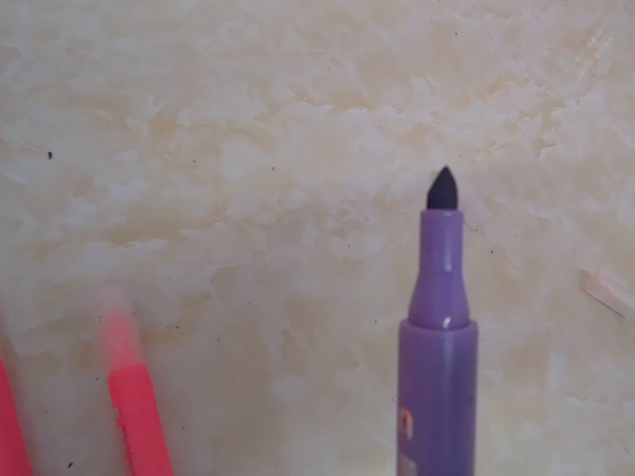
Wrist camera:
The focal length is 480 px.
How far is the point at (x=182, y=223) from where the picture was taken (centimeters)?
That's 26.7 cm.
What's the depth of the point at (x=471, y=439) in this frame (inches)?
Close to 3.2 in.
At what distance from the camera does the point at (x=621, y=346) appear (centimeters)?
Somewhere near 27.2 cm.
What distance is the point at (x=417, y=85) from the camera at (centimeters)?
Depth: 34.1 cm.
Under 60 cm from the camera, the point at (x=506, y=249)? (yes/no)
Yes.
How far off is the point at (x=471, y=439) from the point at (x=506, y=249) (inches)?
About 9.1 in.
